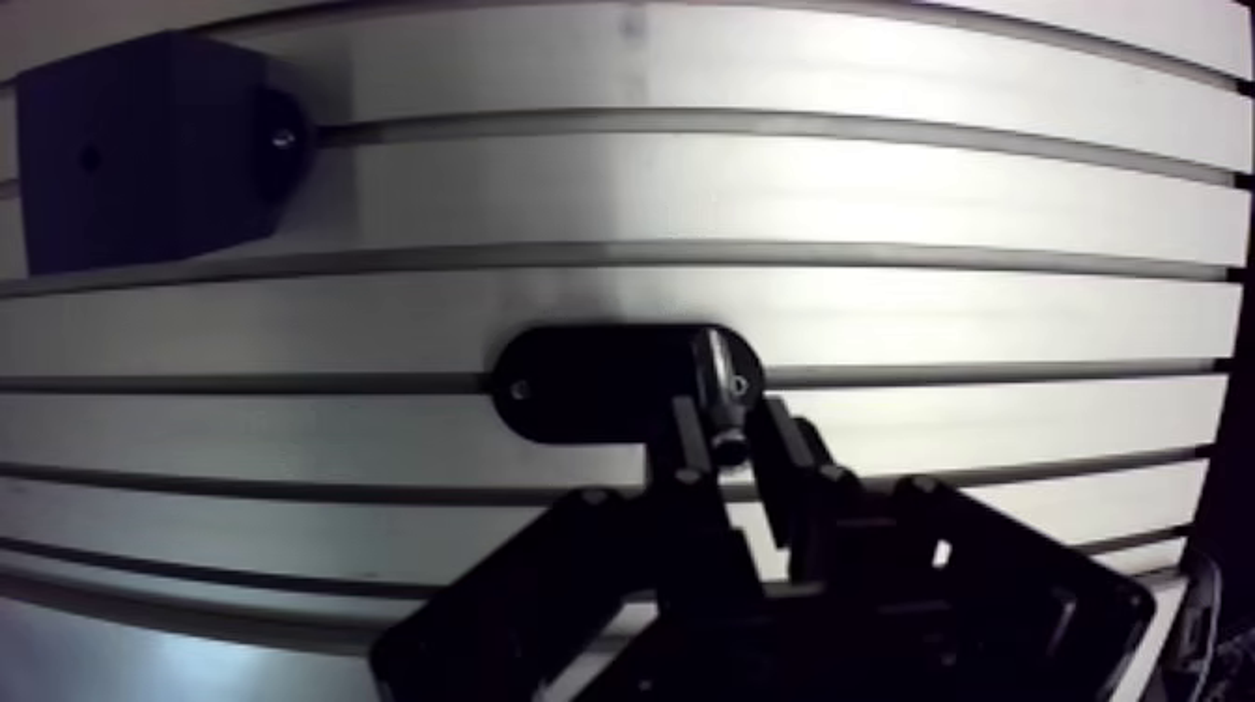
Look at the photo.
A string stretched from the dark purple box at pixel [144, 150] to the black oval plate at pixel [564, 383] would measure 172 millimetres.
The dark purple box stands 71 millimetres high.
